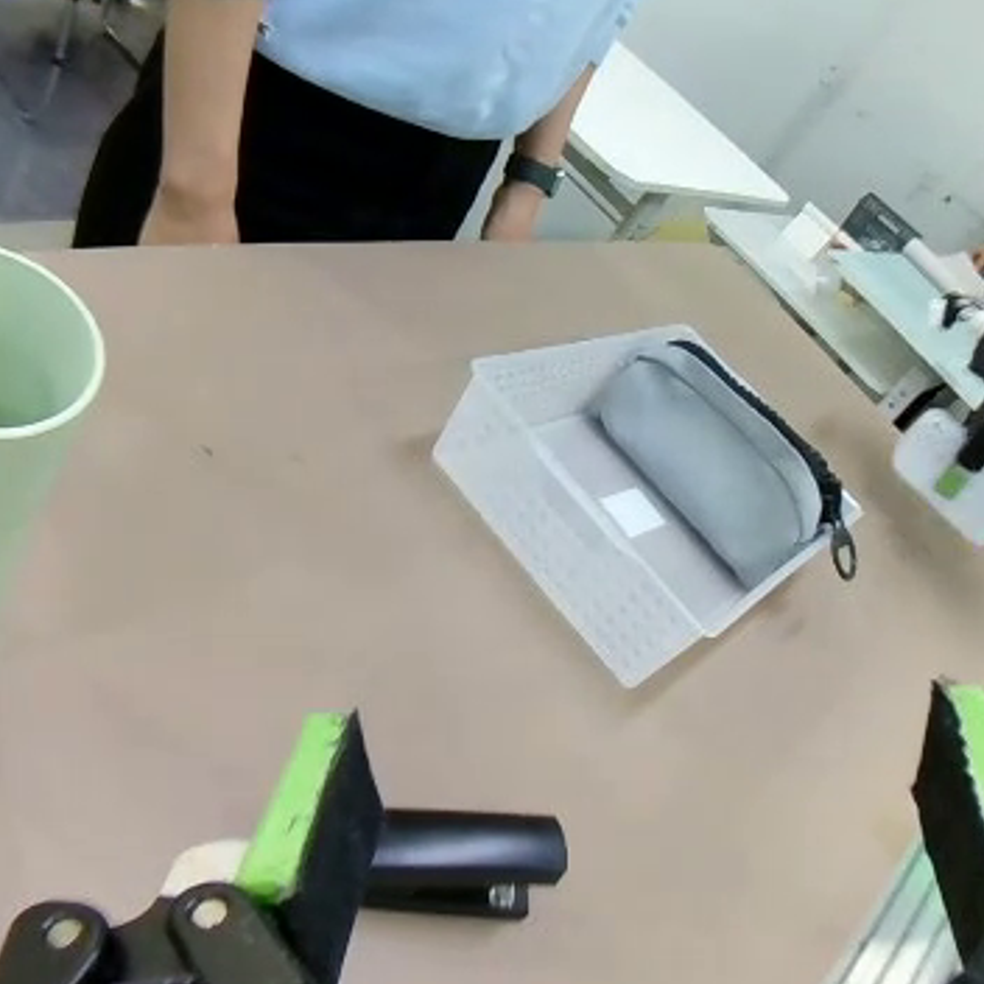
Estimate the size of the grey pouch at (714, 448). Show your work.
Real size ≈ 18.5 cm
Edges: (635, 361), (804, 547)
Size in pixels = √((804 − 635)² + (547 − 361)²) = 251 px
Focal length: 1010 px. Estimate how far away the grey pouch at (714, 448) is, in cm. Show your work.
Depth = focal length × real size / size in pixels = 1010 × 18.5 / 251 = 74.4 cm
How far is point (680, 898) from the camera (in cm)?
48.6
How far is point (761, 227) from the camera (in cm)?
223.5
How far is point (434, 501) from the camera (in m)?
0.602
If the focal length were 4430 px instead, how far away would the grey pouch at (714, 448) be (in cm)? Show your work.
Depth = focal length × real size / size in pixels = 4430 × 18.5 / 251 = 326.5 cm
